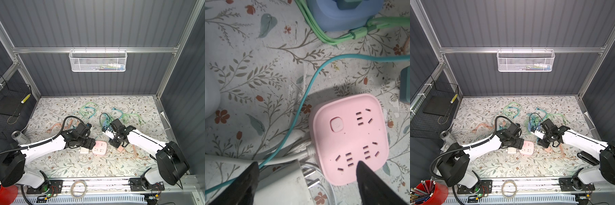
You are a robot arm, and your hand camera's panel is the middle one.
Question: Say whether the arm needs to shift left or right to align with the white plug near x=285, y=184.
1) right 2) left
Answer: 2

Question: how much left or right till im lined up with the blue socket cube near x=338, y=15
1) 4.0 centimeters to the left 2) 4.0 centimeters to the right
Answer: 2

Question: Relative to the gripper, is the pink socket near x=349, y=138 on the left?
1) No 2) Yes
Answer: 1

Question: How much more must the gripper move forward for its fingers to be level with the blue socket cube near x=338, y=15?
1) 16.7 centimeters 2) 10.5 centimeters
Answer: 2

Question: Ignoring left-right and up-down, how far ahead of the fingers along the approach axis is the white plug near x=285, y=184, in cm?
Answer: 1.5 centimeters

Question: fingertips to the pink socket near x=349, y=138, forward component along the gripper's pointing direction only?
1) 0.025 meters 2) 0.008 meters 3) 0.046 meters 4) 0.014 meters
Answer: 3

